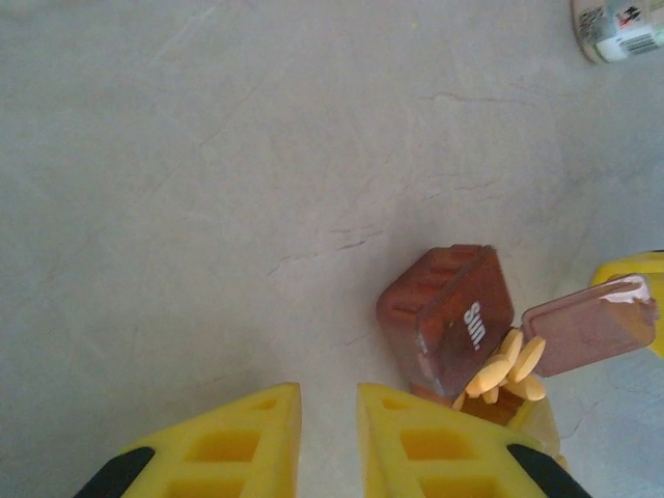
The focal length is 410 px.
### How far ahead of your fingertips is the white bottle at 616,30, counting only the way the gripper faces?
13.6 centimetres

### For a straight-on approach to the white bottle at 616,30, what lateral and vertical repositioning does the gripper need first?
12.9 centimetres to the right, 8.1 centimetres up

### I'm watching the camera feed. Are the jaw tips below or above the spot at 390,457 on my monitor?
above

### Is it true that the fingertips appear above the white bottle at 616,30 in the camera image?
no

